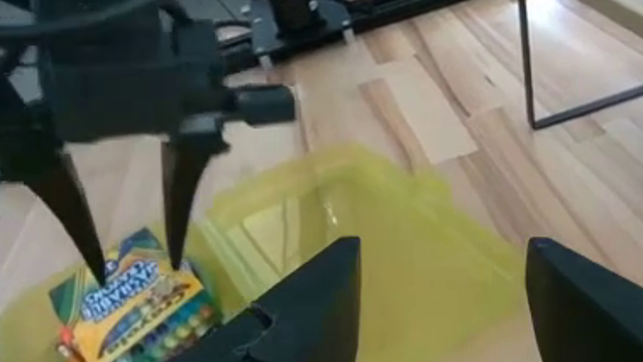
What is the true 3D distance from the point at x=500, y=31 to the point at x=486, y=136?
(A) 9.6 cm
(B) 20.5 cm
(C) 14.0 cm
(B) 20.5 cm
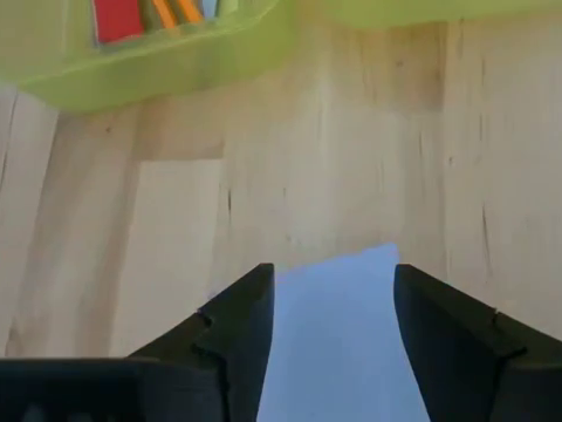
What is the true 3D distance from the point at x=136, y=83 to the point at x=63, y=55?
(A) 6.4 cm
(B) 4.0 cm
(A) 6.4 cm
